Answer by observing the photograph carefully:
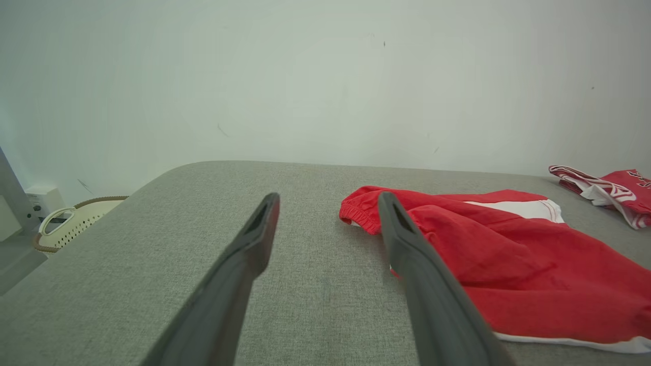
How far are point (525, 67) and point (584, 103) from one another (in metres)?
0.20

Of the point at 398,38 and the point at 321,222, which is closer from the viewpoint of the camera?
the point at 321,222

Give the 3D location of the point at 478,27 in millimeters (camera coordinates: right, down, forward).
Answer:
(341, -323, 530)

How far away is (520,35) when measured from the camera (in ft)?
1.76

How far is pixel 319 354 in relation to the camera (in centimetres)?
18.0

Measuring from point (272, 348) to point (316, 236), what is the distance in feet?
0.39

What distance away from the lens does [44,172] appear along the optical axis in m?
0.66

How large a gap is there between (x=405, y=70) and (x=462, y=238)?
1.514 feet

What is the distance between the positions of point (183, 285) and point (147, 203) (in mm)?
188

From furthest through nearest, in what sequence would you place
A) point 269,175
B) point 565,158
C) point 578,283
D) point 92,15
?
point 565,158, point 92,15, point 269,175, point 578,283

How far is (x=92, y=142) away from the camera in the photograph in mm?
632

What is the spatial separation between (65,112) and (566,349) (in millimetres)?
994

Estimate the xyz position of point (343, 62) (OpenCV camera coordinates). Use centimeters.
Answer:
(4.5, -25.3, 56.0)

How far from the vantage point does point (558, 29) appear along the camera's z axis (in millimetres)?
529

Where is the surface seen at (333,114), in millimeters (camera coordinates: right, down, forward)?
(24, -146, 603)

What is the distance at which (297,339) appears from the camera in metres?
0.19

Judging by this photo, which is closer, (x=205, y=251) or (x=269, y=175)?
(x=205, y=251)

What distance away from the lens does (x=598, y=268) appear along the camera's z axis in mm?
233

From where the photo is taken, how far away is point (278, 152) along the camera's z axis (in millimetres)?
639

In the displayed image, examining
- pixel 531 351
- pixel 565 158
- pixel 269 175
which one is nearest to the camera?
pixel 531 351

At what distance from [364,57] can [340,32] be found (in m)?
0.07

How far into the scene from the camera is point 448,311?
5.7 centimetres
